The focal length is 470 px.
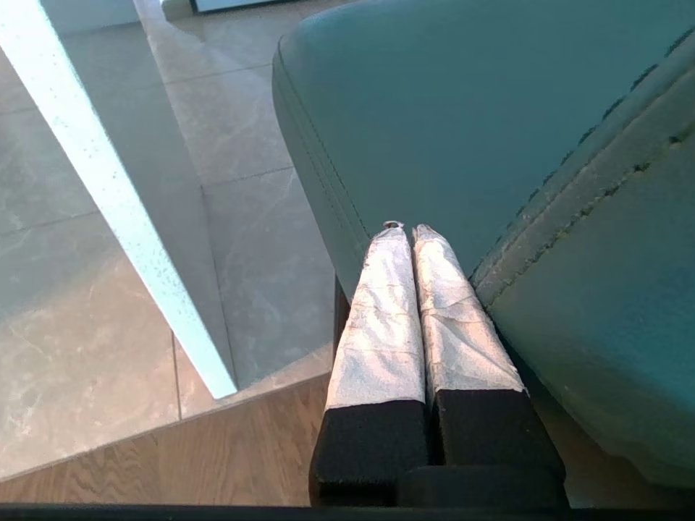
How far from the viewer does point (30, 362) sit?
0.882 metres

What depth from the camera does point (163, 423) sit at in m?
0.787

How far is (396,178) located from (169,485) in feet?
2.280

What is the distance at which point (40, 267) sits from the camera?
105.2cm

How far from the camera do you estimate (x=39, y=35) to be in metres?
0.366

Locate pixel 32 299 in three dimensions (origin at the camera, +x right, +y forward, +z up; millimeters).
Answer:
(-649, 991, -80)

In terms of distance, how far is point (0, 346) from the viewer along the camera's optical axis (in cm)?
91.2

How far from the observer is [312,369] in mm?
842

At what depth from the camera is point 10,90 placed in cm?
162.5

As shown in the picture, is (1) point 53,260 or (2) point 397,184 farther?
(1) point 53,260

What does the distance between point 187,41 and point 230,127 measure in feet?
2.231

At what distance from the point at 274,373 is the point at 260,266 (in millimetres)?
264

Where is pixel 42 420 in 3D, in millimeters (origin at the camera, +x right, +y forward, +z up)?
(-511, 801, -270)

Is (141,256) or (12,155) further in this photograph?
(12,155)

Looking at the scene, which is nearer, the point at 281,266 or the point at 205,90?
the point at 281,266

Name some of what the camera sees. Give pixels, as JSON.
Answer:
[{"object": "backrest", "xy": [664, 274]}]

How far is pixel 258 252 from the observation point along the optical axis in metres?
1.046

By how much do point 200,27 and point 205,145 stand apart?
2.801 ft
